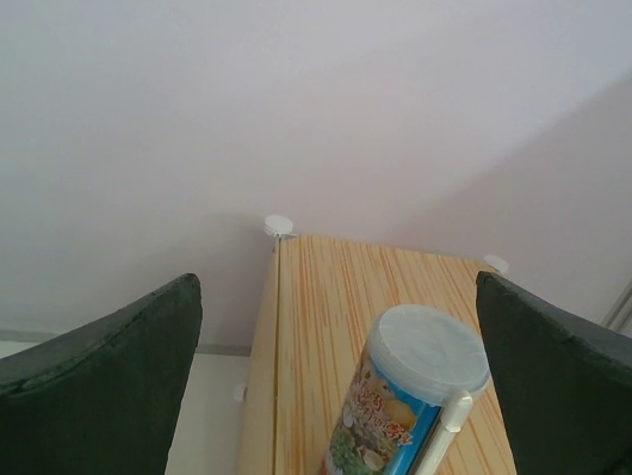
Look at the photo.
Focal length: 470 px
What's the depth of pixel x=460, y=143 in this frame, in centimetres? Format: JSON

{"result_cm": 67.1}

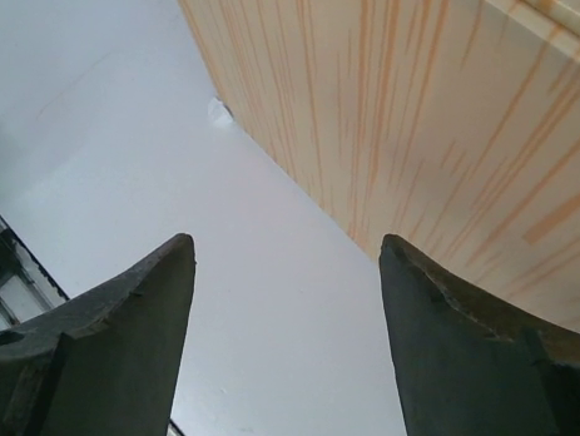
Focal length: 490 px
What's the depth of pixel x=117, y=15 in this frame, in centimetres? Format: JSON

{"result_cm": 52.0}

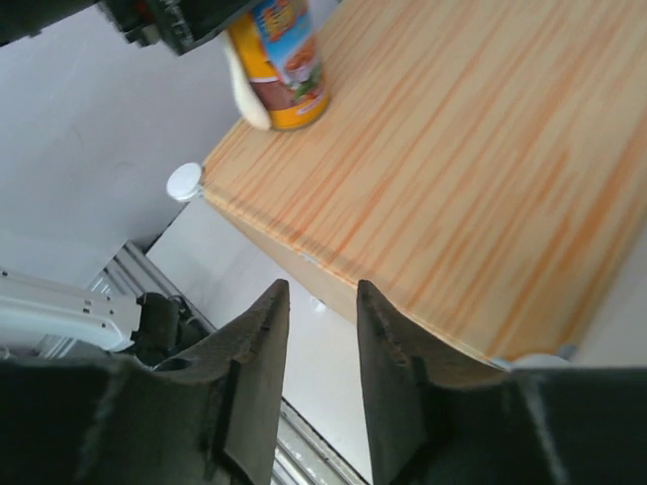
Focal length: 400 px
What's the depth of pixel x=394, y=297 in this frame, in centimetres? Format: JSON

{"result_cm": 22.5}

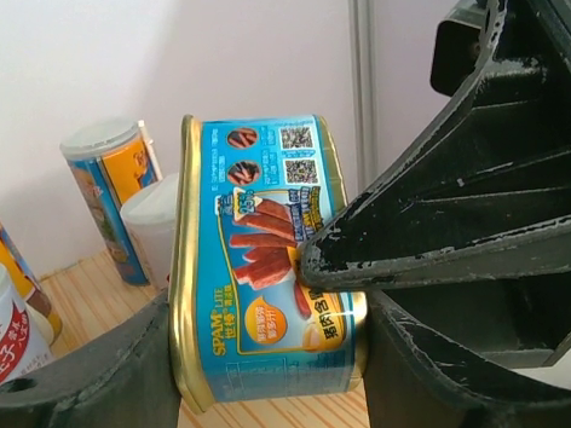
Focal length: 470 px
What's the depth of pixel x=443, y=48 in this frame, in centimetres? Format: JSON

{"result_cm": 22.8}

